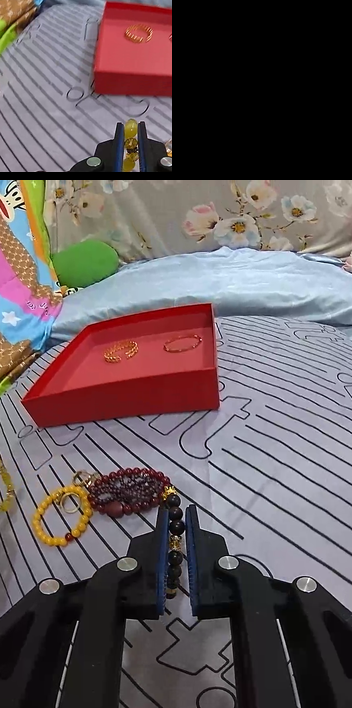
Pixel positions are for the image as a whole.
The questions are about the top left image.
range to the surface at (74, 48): 34 cm.
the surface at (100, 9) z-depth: 45 cm.
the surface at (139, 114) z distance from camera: 24 cm.
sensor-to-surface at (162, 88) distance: 23 cm.
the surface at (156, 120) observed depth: 23 cm.
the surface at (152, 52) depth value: 32 cm.
